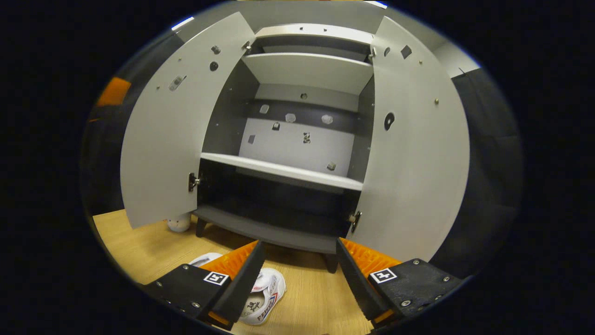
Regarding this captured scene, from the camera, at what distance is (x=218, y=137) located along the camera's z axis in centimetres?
45.9

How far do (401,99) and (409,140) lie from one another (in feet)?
0.325

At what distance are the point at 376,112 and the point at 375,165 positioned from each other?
16.0 cm

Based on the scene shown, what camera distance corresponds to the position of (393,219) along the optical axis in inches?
7.19

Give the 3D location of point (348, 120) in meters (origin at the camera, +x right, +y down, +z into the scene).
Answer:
(0.222, -0.252, 0.596)

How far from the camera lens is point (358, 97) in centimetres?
57.9

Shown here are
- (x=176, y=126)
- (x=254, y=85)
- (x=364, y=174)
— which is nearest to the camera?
(x=176, y=126)

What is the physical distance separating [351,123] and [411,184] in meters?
0.513

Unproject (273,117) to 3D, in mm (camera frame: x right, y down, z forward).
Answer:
(-111, -275, 621)

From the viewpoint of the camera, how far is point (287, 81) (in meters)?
0.575

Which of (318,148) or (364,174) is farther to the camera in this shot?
(318,148)

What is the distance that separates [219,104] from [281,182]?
0.411m

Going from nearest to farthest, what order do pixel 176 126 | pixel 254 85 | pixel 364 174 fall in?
pixel 176 126, pixel 364 174, pixel 254 85

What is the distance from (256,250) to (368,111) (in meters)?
0.505

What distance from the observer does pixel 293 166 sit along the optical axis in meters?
0.634

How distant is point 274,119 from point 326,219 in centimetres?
52.5

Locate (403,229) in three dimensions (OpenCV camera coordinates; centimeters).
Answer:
(14.3, 9.1, 15.0)

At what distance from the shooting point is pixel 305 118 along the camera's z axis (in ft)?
2.008

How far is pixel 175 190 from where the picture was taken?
288 mm

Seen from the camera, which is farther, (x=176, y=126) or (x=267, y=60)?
(x=267, y=60)

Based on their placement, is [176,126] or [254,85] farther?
[254,85]

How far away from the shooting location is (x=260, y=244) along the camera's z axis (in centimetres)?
13.0

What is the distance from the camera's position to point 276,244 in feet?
1.077
